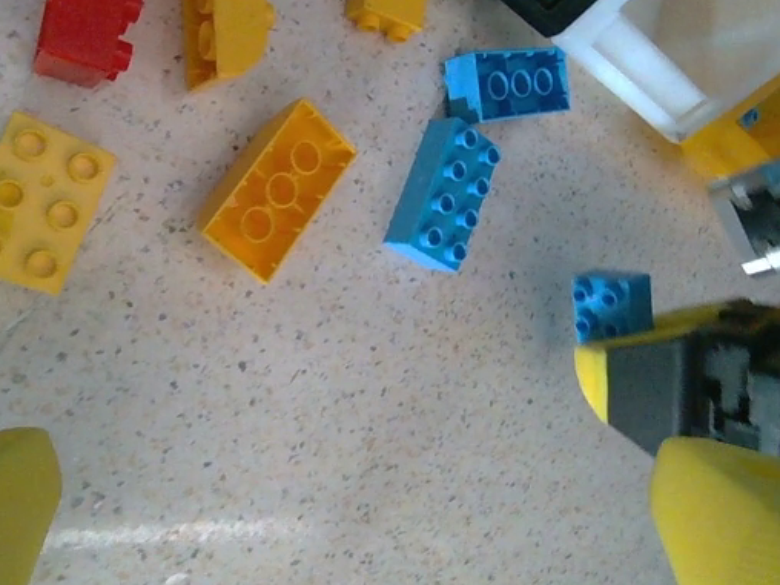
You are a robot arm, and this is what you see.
**Question:** To approach the blue brick at (447, 185) from its side facing away from the gripper, should you come in from the left or right, in the camera's view?
1) right
2) left
**Answer:** 1

**Question:** I want to add a text label beside the blue brick at (447, 185) on its side away from the gripper. Should it go to the right or left of the blue brick at (447, 185)?
1) left
2) right
**Answer:** 2

